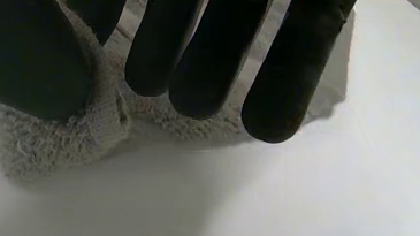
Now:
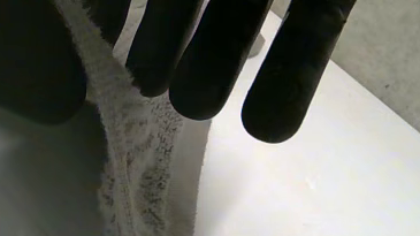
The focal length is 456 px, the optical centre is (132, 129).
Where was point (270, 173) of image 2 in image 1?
out of view
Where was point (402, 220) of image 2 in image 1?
out of view
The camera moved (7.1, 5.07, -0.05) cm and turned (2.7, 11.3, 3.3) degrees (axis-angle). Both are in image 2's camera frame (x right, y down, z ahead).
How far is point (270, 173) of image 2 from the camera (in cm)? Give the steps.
Match in image 1: out of view, so can't triangulate
Estimated depth ≈ 36.1 cm
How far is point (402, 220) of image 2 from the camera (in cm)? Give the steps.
Match in image 1: out of view, so can't triangulate
Estimated depth ≈ 38.9 cm
